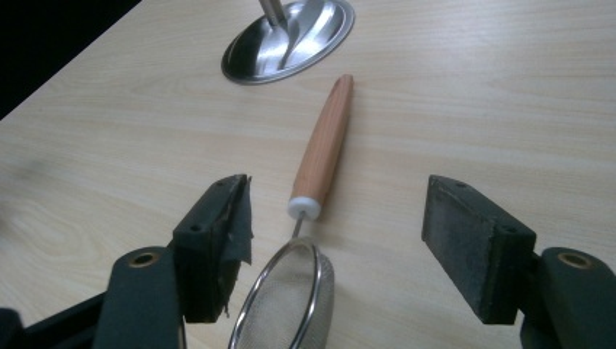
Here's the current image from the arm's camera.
<question>quick q: the surface at 379,134 under 4 in from the cam? Return a boolean.</question>
<answer>False</answer>
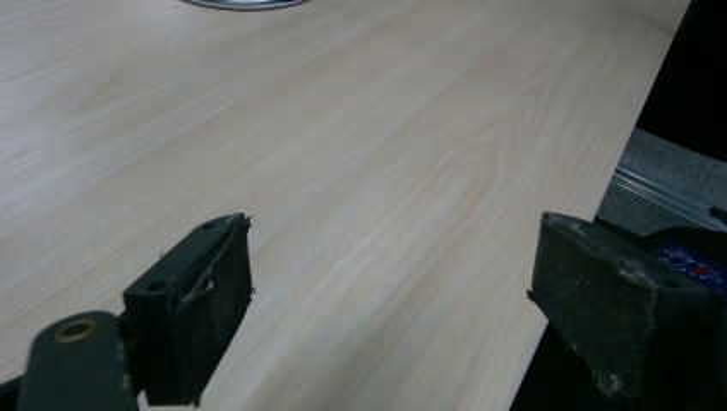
<question>quick q: the surface at 35,64 under 5.8 in from the cam? Return a boolean.</question>
<answer>False</answer>
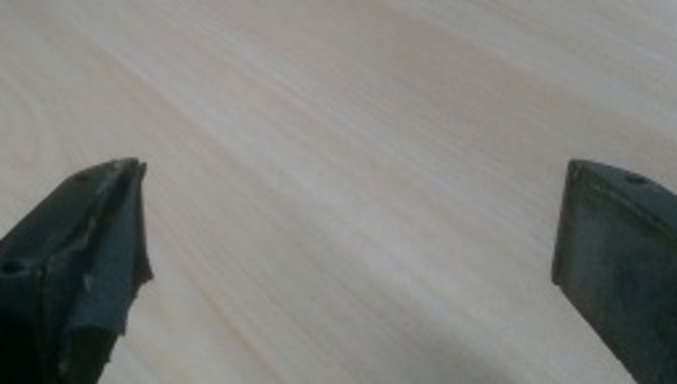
<question>quick q: the surface at 278,214 under 9 in from the cam? Return a boolean.</question>
<answer>True</answer>
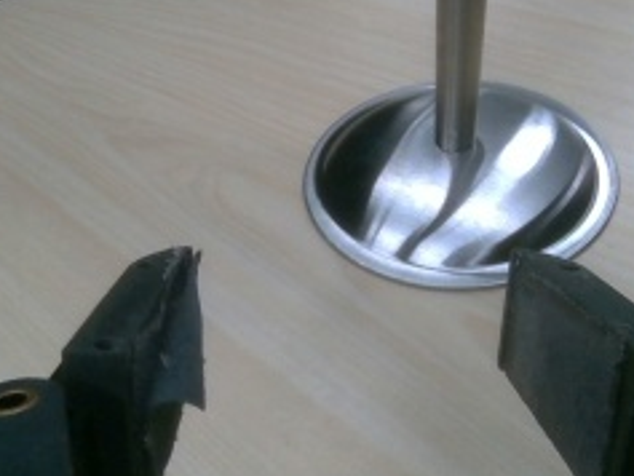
<question>quick q: the surface at 28,89 under 6 in from the cam? Return a boolean.</question>
<answer>False</answer>
